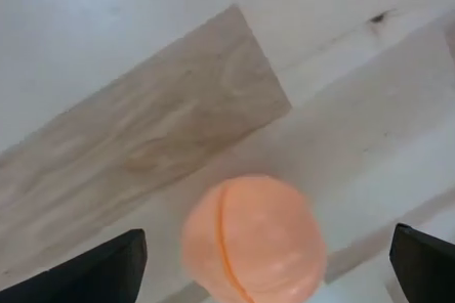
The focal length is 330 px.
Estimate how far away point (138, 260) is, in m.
0.10
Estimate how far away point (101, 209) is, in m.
0.14
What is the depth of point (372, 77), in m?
0.14
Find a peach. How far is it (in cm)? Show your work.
Location: (253, 244)
Endpoints: (190, 276), (315, 218)
Apparent size = √((315 - 190)² + (276 - 218)²) = 138 px
Real size ≈ 4.9 cm
Distance = focal length × real size / apparent size = 330 × 4.9 / 138 = 11.7 cm
